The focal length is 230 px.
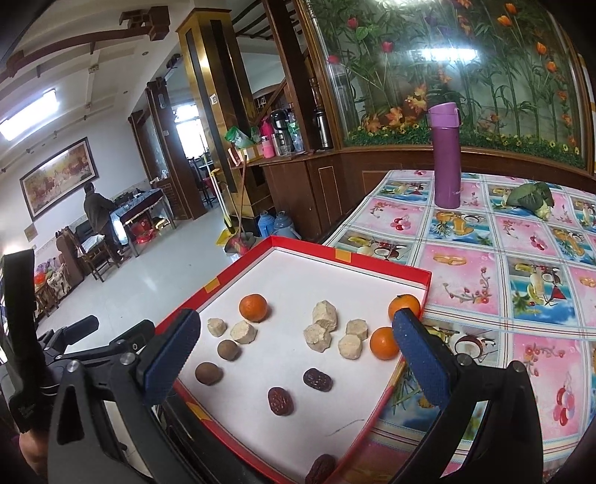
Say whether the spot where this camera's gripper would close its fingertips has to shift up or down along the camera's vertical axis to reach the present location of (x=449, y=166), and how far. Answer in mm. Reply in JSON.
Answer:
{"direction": "up", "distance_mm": 197}

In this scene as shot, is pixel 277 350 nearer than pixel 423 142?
Yes

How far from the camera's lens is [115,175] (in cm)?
348.7

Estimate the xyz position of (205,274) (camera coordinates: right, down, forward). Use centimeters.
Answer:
(-81.5, 26.5, 196.0)

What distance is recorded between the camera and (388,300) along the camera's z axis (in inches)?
10.03

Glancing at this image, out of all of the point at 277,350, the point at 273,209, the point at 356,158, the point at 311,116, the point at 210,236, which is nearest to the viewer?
the point at 277,350

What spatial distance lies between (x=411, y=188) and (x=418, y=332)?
1.800ft

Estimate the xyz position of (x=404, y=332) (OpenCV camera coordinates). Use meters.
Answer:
(0.050, 0.040, 0.092)

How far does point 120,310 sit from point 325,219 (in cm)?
216.5

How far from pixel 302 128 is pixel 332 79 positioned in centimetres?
43.1

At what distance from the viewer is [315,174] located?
1.519 m

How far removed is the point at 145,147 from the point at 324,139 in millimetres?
4178

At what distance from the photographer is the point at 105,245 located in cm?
250.3

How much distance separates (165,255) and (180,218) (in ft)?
4.457

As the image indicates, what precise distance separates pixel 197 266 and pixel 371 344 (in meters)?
2.202

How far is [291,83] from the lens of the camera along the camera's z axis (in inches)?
52.37

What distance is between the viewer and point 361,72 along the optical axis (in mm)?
1097

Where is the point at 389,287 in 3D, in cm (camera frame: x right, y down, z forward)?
(12.0, 5.4, 27.1)

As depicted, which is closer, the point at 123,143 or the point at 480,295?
the point at 480,295

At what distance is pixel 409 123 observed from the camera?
1.109 meters

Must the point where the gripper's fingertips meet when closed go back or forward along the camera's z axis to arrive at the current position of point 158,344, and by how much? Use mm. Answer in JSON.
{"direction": "back", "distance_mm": 55}

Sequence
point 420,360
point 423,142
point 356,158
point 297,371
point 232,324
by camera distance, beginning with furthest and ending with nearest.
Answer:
point 356,158, point 423,142, point 232,324, point 297,371, point 420,360

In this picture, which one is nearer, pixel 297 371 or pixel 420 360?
pixel 420 360

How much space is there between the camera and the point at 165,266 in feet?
7.651

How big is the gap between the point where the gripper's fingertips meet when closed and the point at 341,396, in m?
0.114

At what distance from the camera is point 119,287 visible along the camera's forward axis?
7.017 feet

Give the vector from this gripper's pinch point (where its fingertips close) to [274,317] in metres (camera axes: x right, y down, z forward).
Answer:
(-0.026, 0.050, 0.138)
